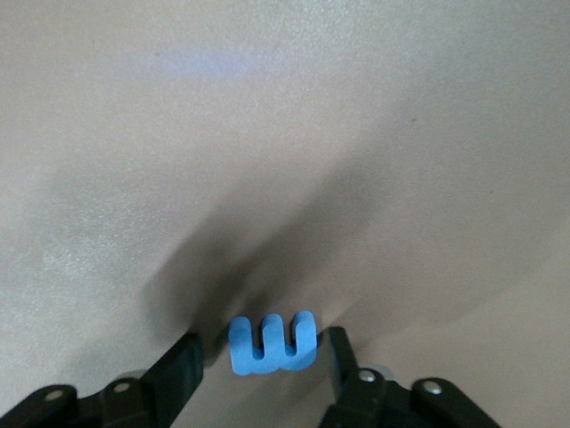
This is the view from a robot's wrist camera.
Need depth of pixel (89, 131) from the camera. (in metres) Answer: 0.123
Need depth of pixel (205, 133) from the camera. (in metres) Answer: 0.126
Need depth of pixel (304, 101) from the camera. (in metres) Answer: 0.126
